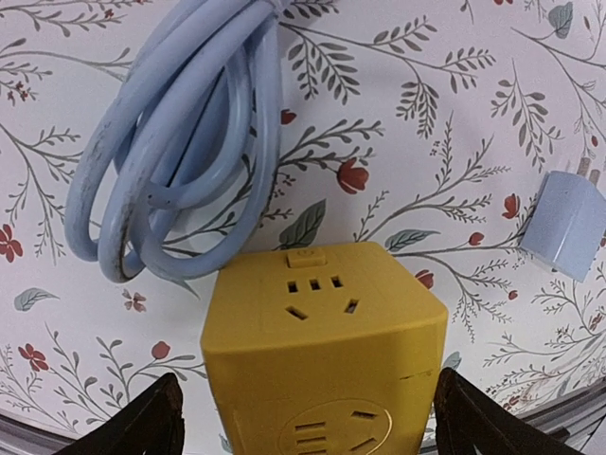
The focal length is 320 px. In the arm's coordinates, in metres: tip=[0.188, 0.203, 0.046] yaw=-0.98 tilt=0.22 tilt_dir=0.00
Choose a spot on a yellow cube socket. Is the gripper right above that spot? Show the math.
Yellow cube socket: at (322, 332)
Spot straight below the gripper: (307, 392)
Gap right in the image ≈ 0.001 m
Gap up in the image ≈ 0.035 m
Image right, in the arm's axes = (cos(yaw), sin(yaw)) = (cos(-0.98), sin(-0.98)) = (0.557, -0.830)
Image up, in the arm's axes = (-sin(yaw), cos(yaw)) = (0.830, 0.557)
Move = gap right × image right + gap up × image up = 0.001 × (0.557, -0.830) + 0.035 × (0.830, 0.557) = (0.030, 0.019) m
New position = tip + move = (0.188, 0.203) + (0.030, 0.019) = (0.218, 0.222) m
Length of the move = √(0.030² + 0.019²) = 0.036 m
Lined up (within 0.02 m)? 0.036 ≥ 0.02, so no
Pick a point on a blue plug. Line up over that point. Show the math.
Blue plug: at (565, 223)
Spot straight below the gripper: (307, 392)
Gap right in the image ≈ 0.120 m
Gap up in the image ≈ 0.045 m
Image right, in the arm's axes = (cos(yaw), sin(yaw)) = (cos(-0.98), sin(-0.98)) = (0.557, -0.830)
Image up, in the arm's axes = (-sin(yaw), cos(yaw)) = (0.830, 0.557)
Move = gap right × image right + gap up × image up = 0.120 × (0.557, -0.830) + 0.045 × (0.830, 0.557) = (0.104, -0.075) m
New position = tip + move = (0.188, 0.203) + (0.104, -0.075) = (0.292, 0.128) m
Length of the move = √(0.104² + (-0.075)²) = 0.128 m
Lined up before moving (within 0.02 m)? 0.128 ≥ 0.02, so no
